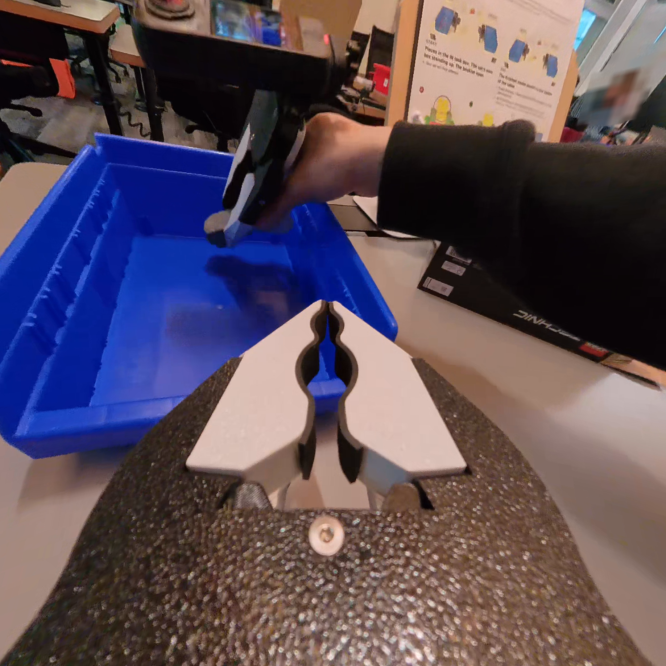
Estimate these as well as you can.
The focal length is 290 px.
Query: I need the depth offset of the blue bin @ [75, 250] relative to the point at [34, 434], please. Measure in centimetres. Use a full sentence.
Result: From the viewpoint, the blue bin @ [75, 250] is farther than the point at [34, 434] by approximately 7.0 centimeters.
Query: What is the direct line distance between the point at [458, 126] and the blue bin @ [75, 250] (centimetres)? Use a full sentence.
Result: The distance of the point at [458, 126] from the blue bin @ [75, 250] is about 29.0 centimeters.
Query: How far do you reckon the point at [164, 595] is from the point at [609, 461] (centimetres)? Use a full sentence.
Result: The distance separating the point at [164, 595] and the point at [609, 461] is roughly 39.1 centimeters.
